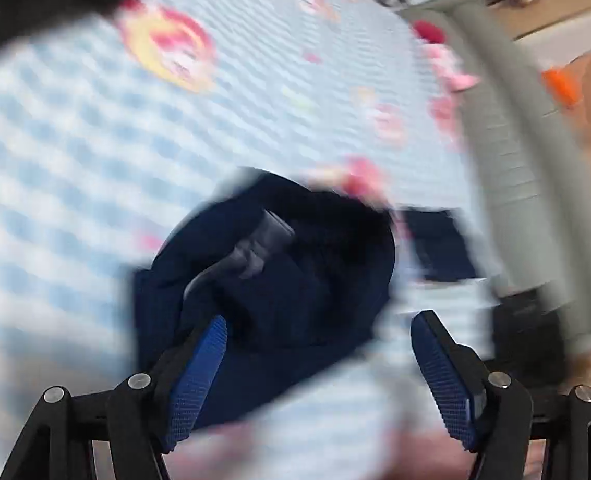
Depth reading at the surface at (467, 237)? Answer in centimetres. The surface at (467, 237) is at a depth of 52.2 cm.
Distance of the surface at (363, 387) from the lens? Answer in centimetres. Measured from the camera, the surface at (363, 387) is 27.3 cm away.
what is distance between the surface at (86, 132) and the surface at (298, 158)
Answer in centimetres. Measured point to point, the surface at (86, 132) and the surface at (298, 158) are 21.8 cm apart.
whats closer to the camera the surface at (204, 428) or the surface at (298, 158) Weighing the surface at (204, 428) against the surface at (298, 158) for camera distance, the nearer is the surface at (204, 428).
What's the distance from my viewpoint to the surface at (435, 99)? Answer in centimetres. The camera sees the surface at (435, 99) at a depth of 79.0 cm.
